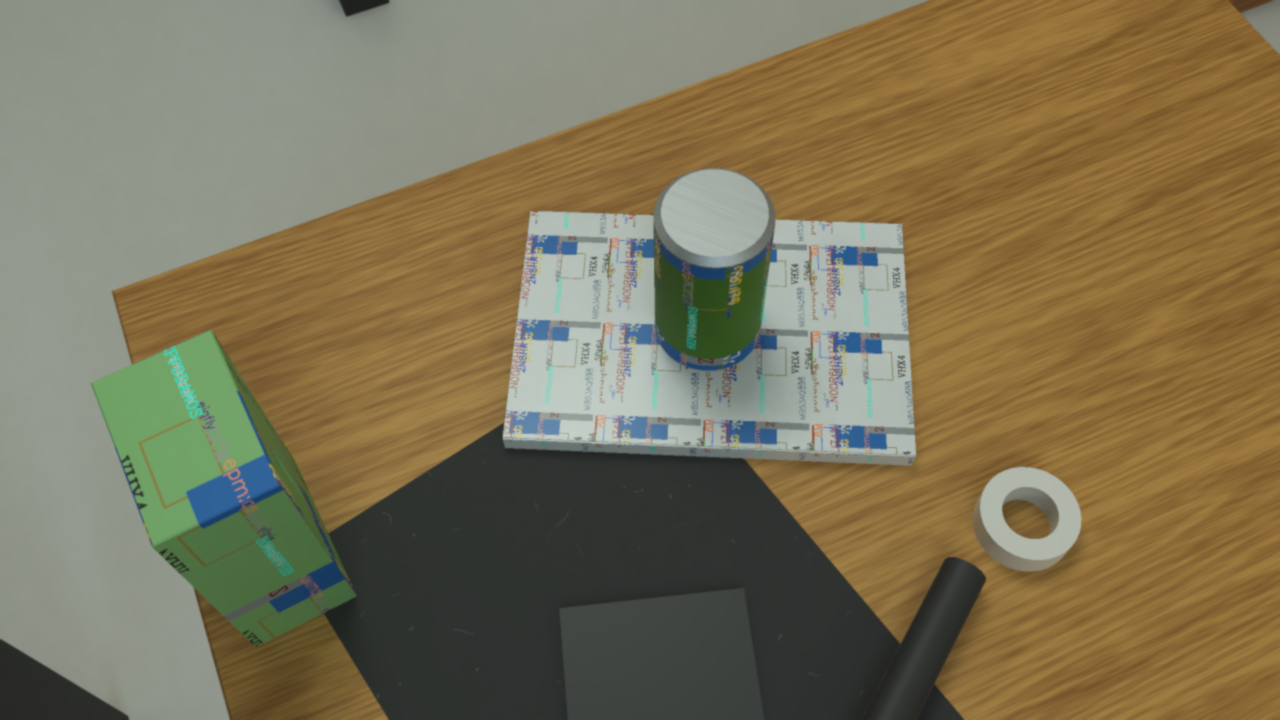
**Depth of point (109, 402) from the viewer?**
572 millimeters

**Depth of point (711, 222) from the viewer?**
648 millimeters

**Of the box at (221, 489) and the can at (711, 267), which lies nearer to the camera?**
The box

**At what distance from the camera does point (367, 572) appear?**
697 millimeters

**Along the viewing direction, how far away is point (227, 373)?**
579 millimeters

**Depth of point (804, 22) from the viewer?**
1915 millimeters

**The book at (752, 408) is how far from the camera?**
730 millimeters

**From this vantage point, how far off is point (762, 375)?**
741 millimeters

